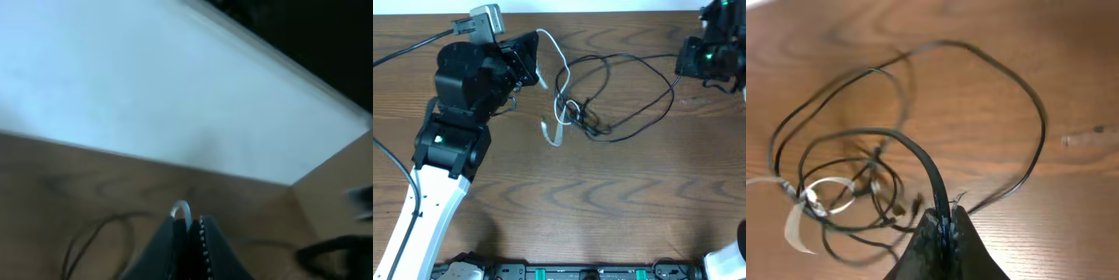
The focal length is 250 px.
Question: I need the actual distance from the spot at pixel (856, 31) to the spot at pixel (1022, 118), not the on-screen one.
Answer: 0.302m

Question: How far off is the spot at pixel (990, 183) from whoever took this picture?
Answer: 0.338m

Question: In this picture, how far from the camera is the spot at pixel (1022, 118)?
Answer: 0.327m

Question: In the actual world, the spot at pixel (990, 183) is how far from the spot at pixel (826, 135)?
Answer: 0.285m

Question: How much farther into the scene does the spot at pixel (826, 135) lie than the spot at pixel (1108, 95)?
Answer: 0.142m

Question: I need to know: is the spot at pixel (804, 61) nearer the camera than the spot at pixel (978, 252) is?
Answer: Nope

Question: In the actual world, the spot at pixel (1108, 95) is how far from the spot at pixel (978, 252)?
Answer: 0.316m

